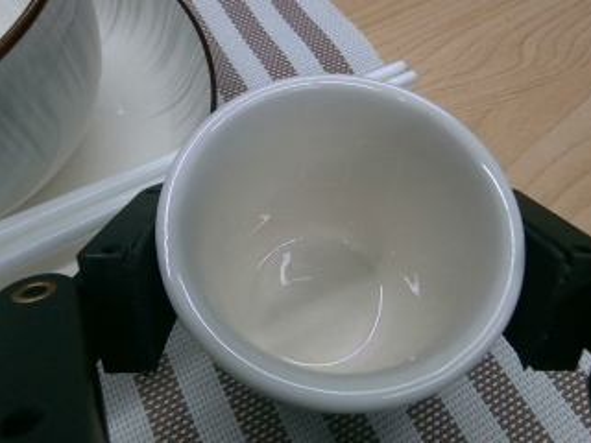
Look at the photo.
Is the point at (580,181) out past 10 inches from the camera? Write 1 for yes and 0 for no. 0
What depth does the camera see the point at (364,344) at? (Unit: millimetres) 108 millimetres
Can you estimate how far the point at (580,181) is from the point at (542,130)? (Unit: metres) 0.027 metres
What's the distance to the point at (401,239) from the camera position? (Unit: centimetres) 10.5 centimetres
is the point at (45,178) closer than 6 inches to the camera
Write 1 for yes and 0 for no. 1
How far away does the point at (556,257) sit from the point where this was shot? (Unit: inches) 2.9 inches
